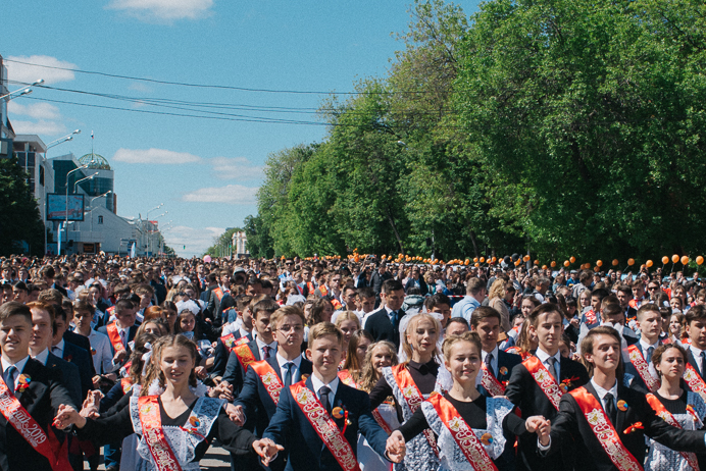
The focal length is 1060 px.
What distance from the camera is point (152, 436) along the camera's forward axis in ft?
16.3

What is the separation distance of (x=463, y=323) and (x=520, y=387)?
81 centimetres

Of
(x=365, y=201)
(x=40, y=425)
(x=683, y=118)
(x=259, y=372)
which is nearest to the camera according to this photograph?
(x=40, y=425)

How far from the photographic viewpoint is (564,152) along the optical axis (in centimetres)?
4190

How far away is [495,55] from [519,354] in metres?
38.3

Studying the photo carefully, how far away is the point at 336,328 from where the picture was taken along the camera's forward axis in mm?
5813

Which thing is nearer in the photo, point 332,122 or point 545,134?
point 545,134

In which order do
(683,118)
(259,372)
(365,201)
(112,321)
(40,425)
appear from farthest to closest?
(365,201)
(683,118)
(112,321)
(259,372)
(40,425)

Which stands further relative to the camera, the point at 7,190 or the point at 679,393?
the point at 7,190

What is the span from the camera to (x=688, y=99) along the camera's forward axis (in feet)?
132

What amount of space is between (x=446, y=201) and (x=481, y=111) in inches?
630

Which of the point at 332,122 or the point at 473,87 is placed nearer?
the point at 473,87

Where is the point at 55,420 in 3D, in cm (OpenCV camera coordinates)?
(-140, 87, 495)

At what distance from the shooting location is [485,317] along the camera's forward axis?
7.44 meters

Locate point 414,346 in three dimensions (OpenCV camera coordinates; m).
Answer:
(0.37, 0.66, 6.29)

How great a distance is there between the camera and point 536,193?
147ft

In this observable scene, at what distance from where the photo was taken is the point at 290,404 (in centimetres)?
534

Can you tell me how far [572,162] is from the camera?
4298 cm

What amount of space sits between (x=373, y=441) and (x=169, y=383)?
1.16m

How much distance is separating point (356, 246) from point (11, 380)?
7330cm

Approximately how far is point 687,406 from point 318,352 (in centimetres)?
199

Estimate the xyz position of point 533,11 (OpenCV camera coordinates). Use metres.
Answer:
(7.27, -9.02, 43.07)

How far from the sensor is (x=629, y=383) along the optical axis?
609cm
